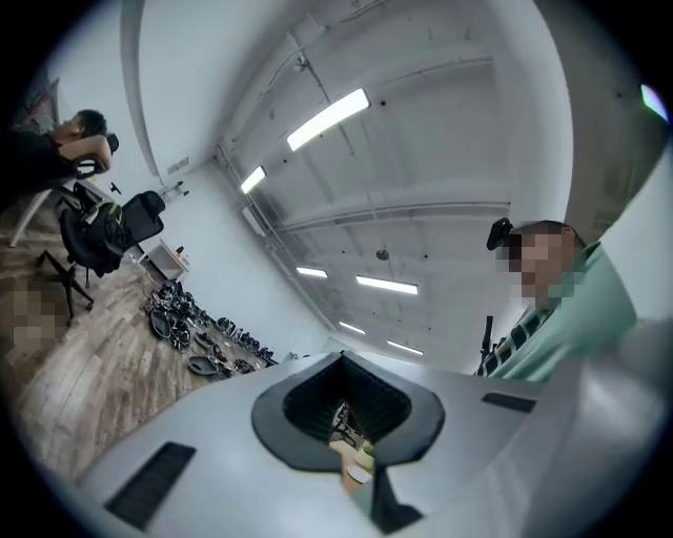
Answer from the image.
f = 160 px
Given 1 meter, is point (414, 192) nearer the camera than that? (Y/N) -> N
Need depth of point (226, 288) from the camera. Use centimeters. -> about 415.8 centimeters
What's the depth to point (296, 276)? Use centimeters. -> about 545.0 centimeters
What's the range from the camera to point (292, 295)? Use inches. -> about 236.2 inches
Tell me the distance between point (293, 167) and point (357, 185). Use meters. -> about 1.385 meters
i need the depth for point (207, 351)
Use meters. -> about 2.150 meters
